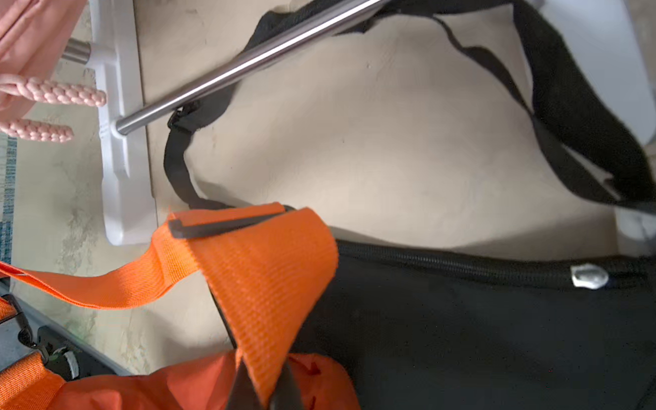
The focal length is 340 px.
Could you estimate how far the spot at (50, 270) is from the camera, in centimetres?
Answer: About 46.5 cm.
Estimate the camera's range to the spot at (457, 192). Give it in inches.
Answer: About 9.4 in.
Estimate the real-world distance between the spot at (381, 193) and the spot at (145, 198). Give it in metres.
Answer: About 0.257 m.
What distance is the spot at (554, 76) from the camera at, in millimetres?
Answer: About 178 mm.
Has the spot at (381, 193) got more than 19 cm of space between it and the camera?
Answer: Yes.
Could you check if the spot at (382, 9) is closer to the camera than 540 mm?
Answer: Yes.
